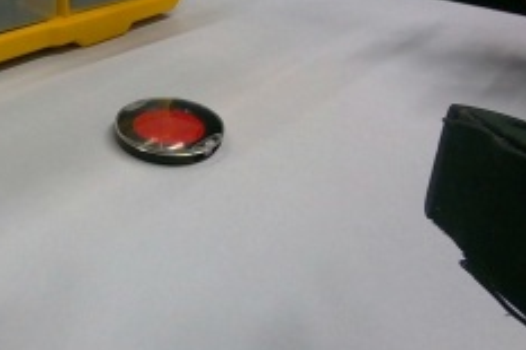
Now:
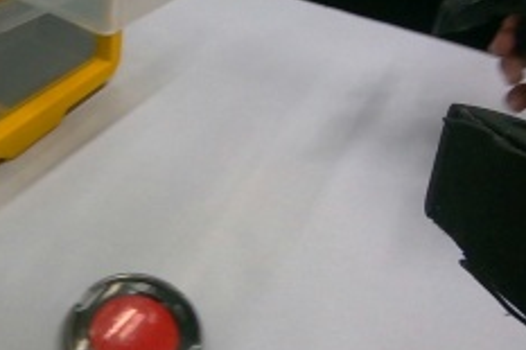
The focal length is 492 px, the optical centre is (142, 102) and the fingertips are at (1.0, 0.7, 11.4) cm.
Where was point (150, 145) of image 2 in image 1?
[199, 48]
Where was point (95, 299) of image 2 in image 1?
[140, 106]
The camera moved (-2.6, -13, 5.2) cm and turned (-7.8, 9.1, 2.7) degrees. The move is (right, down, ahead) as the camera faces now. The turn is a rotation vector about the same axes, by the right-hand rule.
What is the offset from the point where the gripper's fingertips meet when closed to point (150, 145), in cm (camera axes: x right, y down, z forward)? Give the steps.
Same point in image 1: (199, 48)
Lens distortion: small
Without the rotation = (199, 48) rotated by (7.8, -9.1, -2.7) degrees = (117, -22)
Disparity in y = -22 − 145 = -167 px
Pixels from centre = -22 − 102 = -124 px
Depth = (focal length × move down − pixels from centre × move ahead) / disparity = (492 × (-13) − (-124) × 5.2) / (-167) = (-6396 − (-644.8)) / (-167) = -5751.2 / (-167) = 34.4 cm
Right of the camera = (x − centre x) × depth / focal length = (150 − 142) × 34.4 / 492 = 0.6 cm
Down from the camera = (y − centre y) × depth / focal length = (145 − 102) × 34.4 / 492 = 3.0 cm
From the fingertips = (right, down, depth) − fingertips = (0.6, 3.0, 34.4) − (1.0, 0.7, 11.4) = (-0.4, 2.3, 23.0) cm
Between the fingers? no
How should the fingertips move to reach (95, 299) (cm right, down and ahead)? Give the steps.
Same point in image 1: (140, 106)
Lens distortion: small
Without the rotation = (140, 106) rotated by (7.8, -9.1, -2.7) degrees = (59, 40)
Disparity in y = 40 − 299 = -259 px
Pixels from centre = 40 − 102 = -62 px
Depth = (focal length × move down − pixels from centre × move ahead) / disparity = (492 × (-13) − (-62) × 5.2) / (-259) = (-6396 − (-322.4)) / (-259) = -6073.6 / (-259) = 23.5 cm
Right of the camera = (x − centre x) × depth / focal length = (95 − 142) × 23.5 / 492 = -2.2 cm
Down from the camera = (y − centre y) × depth / focal length = (299 − 102) × 23.5 / 492 = 9.4 cm
From the fingertips = (right, down, depth) − fingertips = (-2.2, 9.4, 23.5) − (1.0, 0.7, 11.4) = (-3.2, 8.7, 12.1) cm
Between the fingers? no
